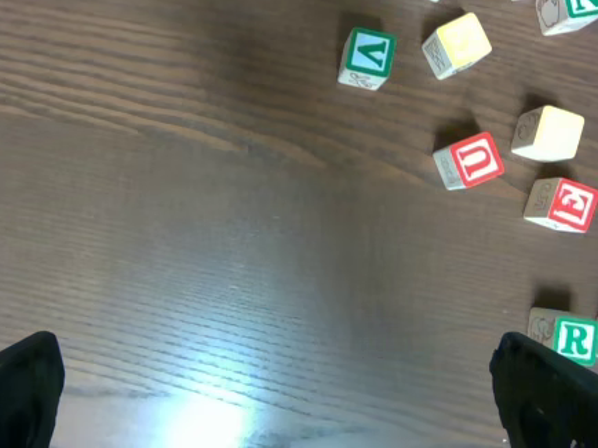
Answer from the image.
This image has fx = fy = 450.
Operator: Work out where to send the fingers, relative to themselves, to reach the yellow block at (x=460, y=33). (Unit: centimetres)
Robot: Right by 12.6 centimeters; up by 4.1 centimeters; forward by 24.8 centimeters
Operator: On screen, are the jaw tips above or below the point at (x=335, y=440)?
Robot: Above
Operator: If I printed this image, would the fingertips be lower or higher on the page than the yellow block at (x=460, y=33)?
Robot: Lower
